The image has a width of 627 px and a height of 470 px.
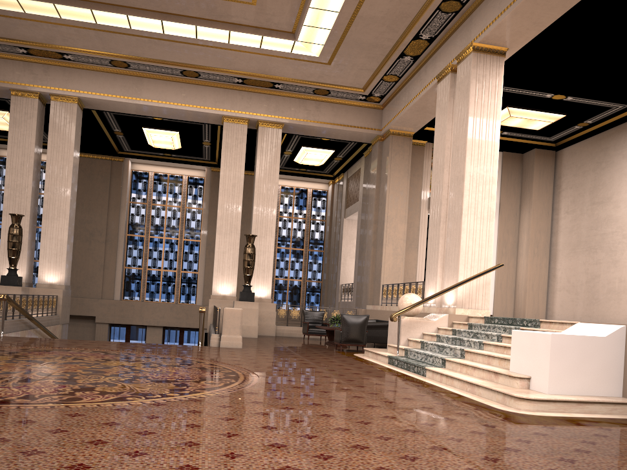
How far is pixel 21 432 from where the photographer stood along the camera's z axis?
3569 millimetres

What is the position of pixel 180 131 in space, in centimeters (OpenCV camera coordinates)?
(-448, -344, 1966)

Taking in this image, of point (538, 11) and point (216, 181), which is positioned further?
point (216, 181)

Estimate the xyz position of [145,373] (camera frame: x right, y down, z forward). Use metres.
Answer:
(-2.04, 1.68, 6.76)

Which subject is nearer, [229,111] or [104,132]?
[229,111]

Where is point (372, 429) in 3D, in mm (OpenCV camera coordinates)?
(466, 1527, 4345)

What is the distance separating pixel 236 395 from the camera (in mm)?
5572

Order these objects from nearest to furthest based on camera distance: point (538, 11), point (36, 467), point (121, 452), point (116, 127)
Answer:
point (36, 467) < point (121, 452) < point (538, 11) < point (116, 127)

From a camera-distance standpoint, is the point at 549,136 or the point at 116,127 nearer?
the point at 549,136

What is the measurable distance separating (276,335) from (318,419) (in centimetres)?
1217

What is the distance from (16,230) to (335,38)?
30.2 ft

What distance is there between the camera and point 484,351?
816cm

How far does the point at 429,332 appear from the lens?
1093cm

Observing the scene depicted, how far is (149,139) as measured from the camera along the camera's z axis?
20.4 m

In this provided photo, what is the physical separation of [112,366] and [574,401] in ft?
18.1

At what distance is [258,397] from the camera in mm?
5538

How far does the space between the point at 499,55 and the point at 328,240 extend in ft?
43.9

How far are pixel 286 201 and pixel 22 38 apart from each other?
12.0 metres

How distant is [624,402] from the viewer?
588 cm

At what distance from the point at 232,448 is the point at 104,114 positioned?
55.2 ft

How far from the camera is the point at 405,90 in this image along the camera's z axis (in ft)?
52.4

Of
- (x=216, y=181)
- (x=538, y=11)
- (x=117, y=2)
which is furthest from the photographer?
(x=216, y=181)

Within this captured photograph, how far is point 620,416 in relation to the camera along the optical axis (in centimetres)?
577
